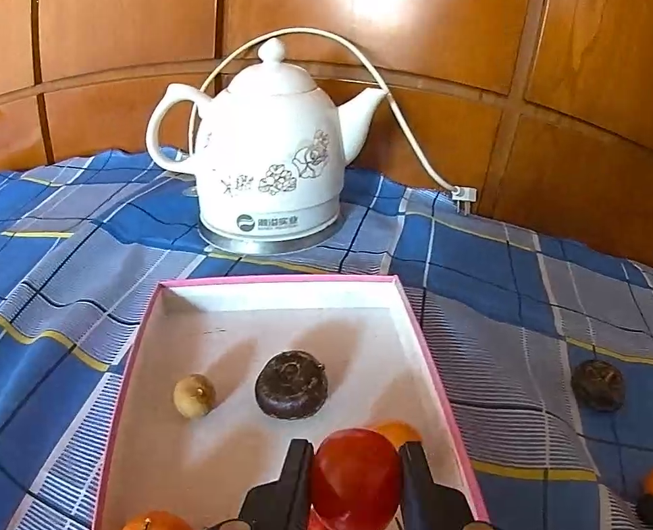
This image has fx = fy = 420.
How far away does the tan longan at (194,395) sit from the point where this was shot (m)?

0.223 meters

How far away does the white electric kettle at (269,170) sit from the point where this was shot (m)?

0.355 meters

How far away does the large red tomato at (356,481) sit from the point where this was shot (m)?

0.099 meters

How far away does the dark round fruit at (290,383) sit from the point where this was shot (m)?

0.233 meters

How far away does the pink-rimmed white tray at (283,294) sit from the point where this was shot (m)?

0.318 meters

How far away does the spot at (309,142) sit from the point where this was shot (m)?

0.358 meters

